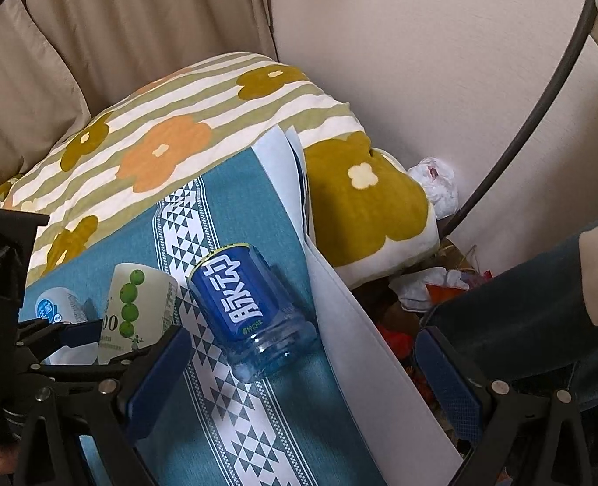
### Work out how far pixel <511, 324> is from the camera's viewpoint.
~23.7 cm

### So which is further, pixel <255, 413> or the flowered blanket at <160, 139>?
the flowered blanket at <160, 139>

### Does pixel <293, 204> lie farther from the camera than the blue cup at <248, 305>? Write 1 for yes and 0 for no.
1

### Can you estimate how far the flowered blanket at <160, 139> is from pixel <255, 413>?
~73.8 cm

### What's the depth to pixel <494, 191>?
~48.5 cm

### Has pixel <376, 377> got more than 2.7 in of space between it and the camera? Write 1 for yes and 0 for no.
1

